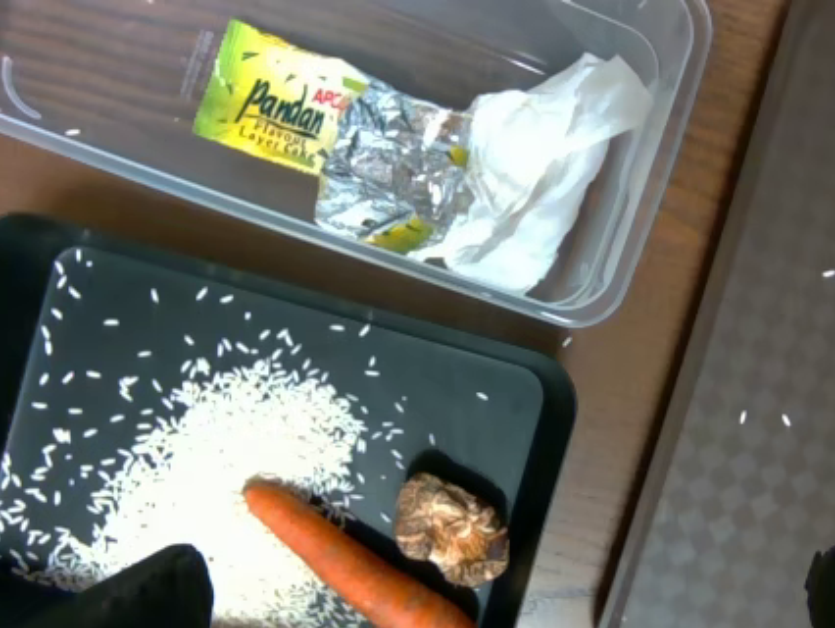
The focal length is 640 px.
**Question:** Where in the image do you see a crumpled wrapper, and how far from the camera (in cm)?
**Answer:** (x=343, y=146), 29 cm

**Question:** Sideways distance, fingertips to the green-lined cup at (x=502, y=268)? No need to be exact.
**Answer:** I don't see any green-lined cup in this image.

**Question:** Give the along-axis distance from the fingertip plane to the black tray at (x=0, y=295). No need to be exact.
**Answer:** 20 cm

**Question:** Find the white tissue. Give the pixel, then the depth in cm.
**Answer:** (x=540, y=159), 29 cm

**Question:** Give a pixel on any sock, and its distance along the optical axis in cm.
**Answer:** I don't see the sock anywhere in the frame.

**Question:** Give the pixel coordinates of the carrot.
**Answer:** (x=363, y=570)

